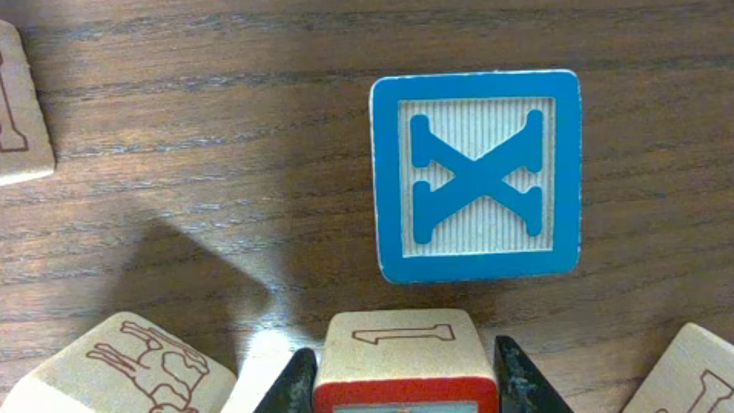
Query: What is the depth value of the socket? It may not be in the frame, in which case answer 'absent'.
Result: absent
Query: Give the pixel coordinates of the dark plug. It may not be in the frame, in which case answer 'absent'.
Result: absent
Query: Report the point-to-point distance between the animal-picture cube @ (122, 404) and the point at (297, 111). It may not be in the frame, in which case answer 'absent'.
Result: 0.061 m
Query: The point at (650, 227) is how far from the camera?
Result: 0.103 m
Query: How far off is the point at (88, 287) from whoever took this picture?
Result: 0.108 m
